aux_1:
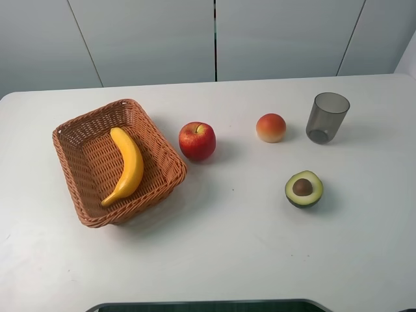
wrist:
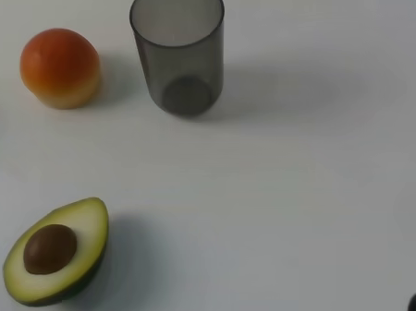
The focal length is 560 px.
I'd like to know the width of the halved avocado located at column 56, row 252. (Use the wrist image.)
8.3 cm

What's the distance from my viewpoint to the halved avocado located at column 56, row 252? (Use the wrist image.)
37.3 cm

